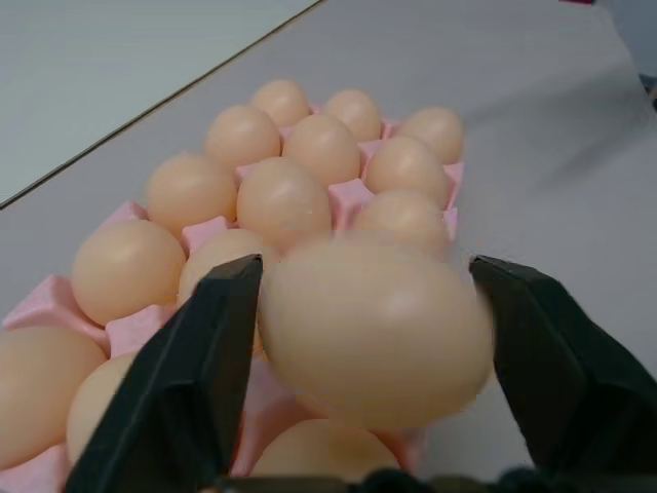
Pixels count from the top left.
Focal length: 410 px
To grasp the smooth pale orange egg at (242, 136), what opening width is needed? -> Roughly 3.7 cm
Please report the distance between the lens and the smooth pale orange egg at (242, 136). -> Roughly 19.4 cm
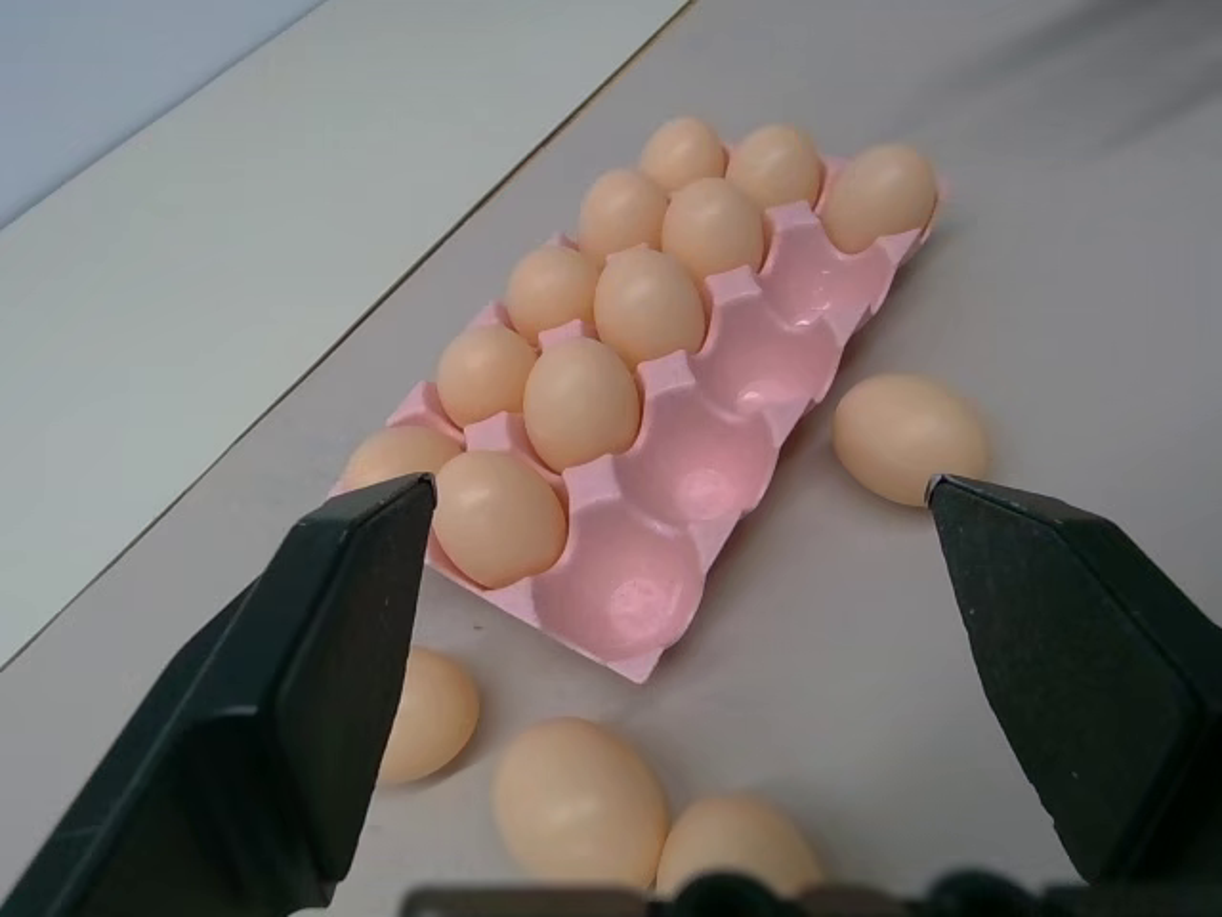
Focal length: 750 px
Please report the distance between the lens and the smooth pale orange egg at (499, 520). -> Roughly 22.2 cm
